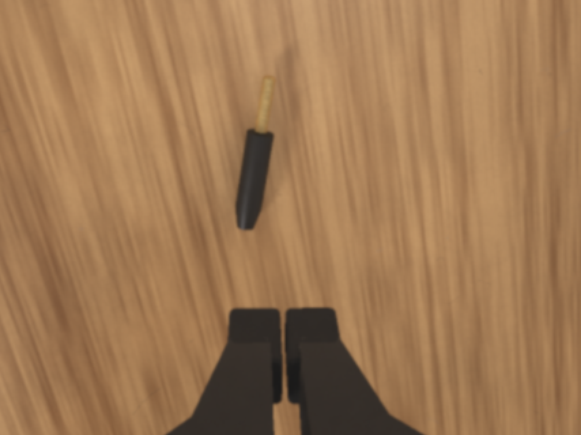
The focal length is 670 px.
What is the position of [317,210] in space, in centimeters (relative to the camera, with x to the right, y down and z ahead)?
(0.9, -0.3, 22.8)

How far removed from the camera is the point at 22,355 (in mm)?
236

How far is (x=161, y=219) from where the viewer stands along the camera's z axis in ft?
0.729

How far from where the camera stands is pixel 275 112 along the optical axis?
213 millimetres

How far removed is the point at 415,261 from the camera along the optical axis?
0.240 m

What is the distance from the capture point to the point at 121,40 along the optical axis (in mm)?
198

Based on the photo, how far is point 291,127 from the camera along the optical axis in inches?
8.48

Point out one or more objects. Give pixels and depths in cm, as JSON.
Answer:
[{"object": "plug", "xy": [256, 162], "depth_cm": 20.9}]

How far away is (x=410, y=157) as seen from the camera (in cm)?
22.5

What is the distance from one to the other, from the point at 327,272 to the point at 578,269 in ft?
0.308

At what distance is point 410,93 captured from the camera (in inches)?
8.50

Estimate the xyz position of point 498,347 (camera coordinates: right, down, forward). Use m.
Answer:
(0.079, 0.049, 0.260)
